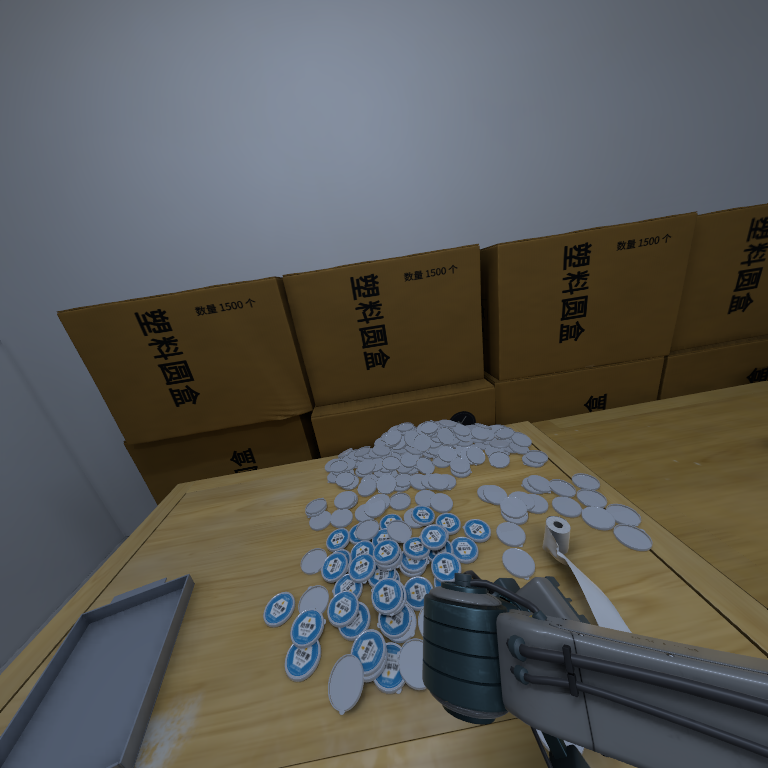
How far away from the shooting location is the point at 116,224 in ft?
3.714

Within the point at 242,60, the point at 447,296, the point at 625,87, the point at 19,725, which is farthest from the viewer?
the point at 625,87

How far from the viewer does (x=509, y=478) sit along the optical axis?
2.312 feet

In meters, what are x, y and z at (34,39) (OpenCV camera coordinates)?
(-1.199, -1.182, 0.942)

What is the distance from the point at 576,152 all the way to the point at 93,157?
195.7 cm

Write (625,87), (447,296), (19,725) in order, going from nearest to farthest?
(19,725)
(447,296)
(625,87)

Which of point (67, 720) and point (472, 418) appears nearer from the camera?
point (67, 720)

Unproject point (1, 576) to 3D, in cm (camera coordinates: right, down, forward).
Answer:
(-155.5, 78.3, 111.6)

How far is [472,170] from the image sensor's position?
3.852 feet

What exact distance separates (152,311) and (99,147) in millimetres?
857

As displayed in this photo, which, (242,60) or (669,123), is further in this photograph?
(669,123)

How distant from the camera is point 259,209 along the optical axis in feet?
3.793

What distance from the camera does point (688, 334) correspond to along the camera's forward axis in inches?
38.40

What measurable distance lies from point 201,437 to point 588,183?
1918 mm

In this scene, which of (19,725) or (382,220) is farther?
(382,220)

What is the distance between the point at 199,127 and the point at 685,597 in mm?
1865

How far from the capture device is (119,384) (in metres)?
0.843

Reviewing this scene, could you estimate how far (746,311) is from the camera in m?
0.965

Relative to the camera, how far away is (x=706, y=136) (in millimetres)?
1205

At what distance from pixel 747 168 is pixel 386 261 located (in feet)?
5.994

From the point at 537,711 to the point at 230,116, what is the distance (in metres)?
1.659

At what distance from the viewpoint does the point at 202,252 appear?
1.190 m

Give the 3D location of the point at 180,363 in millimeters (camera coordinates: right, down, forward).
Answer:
(-621, -63, 837)
